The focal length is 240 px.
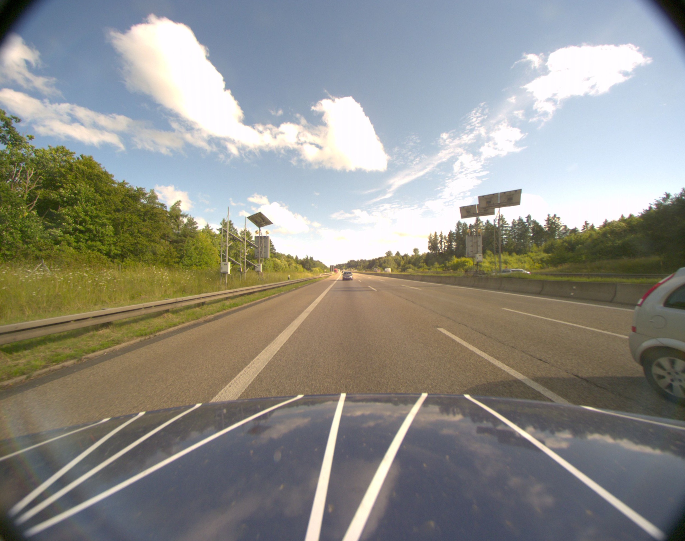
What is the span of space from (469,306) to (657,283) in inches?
311

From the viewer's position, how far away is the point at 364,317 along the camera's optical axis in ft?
28.5

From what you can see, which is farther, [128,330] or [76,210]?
[76,210]

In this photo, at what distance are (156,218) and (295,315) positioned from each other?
5507 cm

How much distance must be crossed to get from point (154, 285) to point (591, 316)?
50.9ft

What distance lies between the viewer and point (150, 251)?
50058 millimetres

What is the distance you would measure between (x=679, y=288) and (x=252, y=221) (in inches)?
943

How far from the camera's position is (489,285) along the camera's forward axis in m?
18.0

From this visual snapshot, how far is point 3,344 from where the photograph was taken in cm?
387

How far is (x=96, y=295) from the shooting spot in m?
9.18

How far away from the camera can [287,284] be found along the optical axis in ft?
73.1

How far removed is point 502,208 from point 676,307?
63.0 feet

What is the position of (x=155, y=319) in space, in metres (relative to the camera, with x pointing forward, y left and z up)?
(7.49, 5.88, -1.43)

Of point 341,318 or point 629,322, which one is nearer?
point 629,322

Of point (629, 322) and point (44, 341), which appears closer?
point (629, 322)

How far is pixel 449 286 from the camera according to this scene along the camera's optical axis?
868 inches

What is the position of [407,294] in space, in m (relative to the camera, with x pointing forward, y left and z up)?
(15.73, -4.14, -1.39)

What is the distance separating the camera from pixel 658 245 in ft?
80.2

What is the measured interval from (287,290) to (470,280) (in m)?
15.8

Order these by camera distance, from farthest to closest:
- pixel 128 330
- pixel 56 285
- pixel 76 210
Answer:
pixel 76 210 → pixel 56 285 → pixel 128 330

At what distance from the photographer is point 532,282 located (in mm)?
14022

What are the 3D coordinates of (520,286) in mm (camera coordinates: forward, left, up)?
(14914, -10964, -846)

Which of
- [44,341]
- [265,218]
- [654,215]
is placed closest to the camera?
[44,341]
